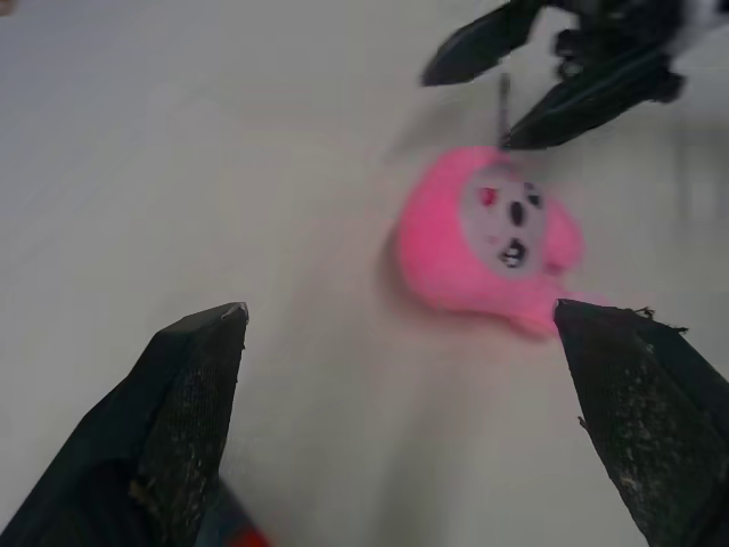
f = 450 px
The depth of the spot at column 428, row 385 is 20 centimetres.
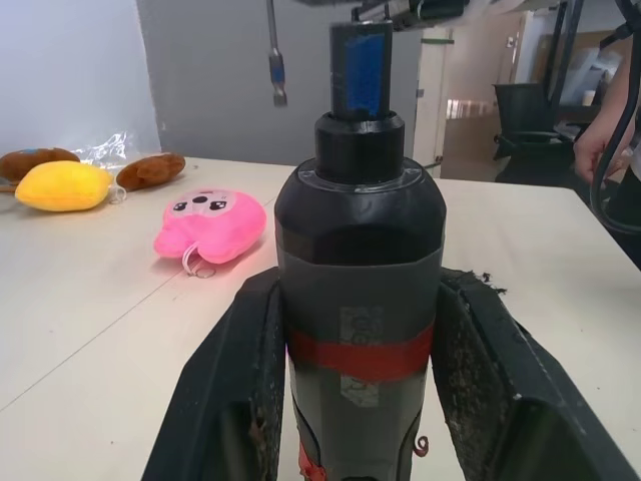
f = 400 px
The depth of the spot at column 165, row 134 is 88 centimetres.
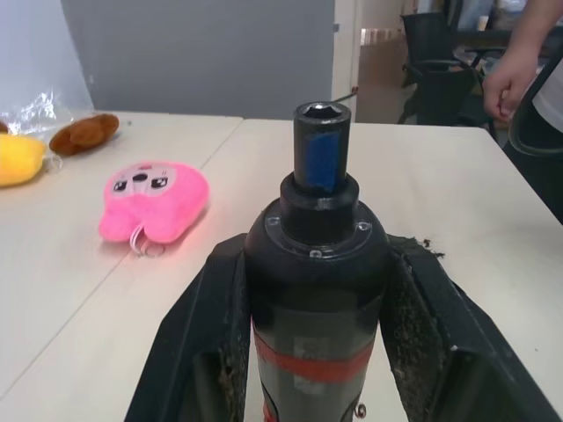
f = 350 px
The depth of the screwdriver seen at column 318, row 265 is 7 centimetres.
